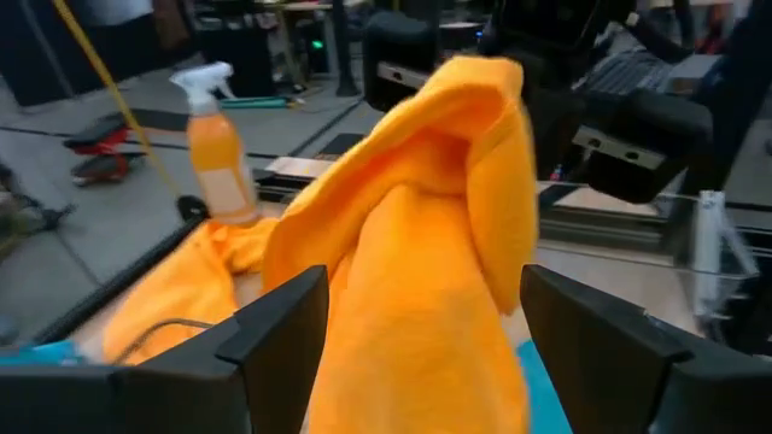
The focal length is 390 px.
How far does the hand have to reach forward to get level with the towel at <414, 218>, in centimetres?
3.8 centimetres
